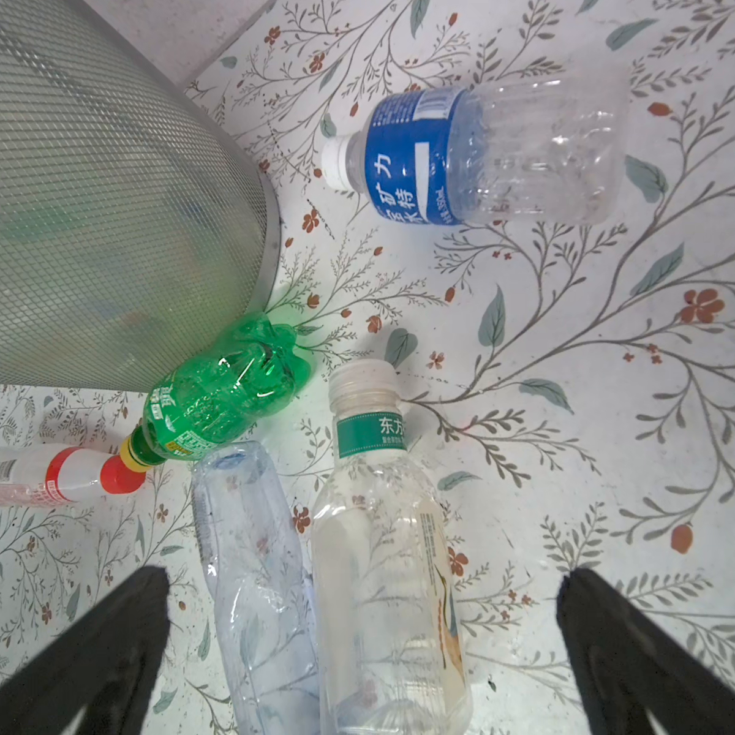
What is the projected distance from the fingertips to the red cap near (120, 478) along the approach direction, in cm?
20.4 centimetres.

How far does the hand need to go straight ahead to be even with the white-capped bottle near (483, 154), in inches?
5.7 inches.

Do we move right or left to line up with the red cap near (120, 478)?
Left.

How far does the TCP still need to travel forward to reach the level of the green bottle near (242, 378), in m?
0.164 metres.

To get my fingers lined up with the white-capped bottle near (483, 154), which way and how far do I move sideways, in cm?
Right: 5.2 centimetres.

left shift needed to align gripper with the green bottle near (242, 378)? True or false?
True.

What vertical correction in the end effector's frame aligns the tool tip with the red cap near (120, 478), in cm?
Down: 14.9 centimetres.

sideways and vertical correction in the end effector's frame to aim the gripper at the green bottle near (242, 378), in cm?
Left: 8.0 centimetres / down: 3.7 centimetres.

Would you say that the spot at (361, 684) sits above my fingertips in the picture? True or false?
False.

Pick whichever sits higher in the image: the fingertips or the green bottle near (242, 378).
The green bottle near (242, 378).

